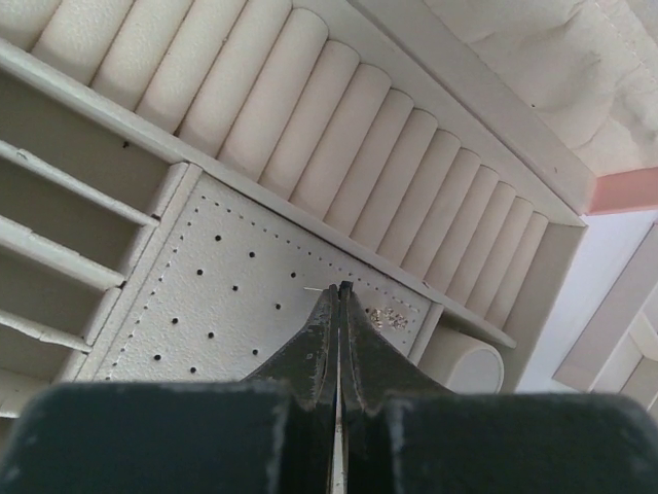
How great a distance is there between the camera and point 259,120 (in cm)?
14.5

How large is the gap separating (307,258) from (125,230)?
0.06 meters

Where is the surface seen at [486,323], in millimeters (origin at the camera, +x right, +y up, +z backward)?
(68, -33, -189)

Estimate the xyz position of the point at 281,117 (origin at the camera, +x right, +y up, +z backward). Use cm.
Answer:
(-1.6, 4.3, -14.8)

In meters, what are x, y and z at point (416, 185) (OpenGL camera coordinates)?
(0.035, 0.024, -0.175)

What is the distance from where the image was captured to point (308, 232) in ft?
0.50

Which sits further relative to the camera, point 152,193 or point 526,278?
point 526,278

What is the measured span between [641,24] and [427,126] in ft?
0.24

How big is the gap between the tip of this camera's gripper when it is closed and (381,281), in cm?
2.3

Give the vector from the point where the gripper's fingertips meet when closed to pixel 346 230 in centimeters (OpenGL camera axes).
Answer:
(0.3, 2.3, -1.5)

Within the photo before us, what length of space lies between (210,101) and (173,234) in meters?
0.04

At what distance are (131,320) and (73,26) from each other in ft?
0.27

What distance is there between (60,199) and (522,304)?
19.1 cm

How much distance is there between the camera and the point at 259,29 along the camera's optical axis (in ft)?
0.46

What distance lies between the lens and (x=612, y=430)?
3.1cm

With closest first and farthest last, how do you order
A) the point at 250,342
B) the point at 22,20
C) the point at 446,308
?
the point at 22,20
the point at 250,342
the point at 446,308

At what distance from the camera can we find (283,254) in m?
0.15

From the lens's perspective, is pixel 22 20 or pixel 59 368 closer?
pixel 22 20

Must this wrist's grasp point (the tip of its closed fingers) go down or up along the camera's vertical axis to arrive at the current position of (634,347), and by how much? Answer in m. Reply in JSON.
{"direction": "down", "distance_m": 0.070}

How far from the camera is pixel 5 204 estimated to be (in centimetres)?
14.0

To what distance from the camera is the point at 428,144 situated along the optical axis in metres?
0.17

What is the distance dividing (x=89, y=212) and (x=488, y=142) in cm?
14.8

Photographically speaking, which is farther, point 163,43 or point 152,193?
point 152,193

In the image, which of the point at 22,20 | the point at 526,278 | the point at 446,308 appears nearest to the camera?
the point at 22,20

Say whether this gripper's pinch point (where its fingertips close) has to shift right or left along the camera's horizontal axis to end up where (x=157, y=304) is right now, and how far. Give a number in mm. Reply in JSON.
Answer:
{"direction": "left", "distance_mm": 54}

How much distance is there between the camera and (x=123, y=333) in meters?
0.13

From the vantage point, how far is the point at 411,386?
75 mm
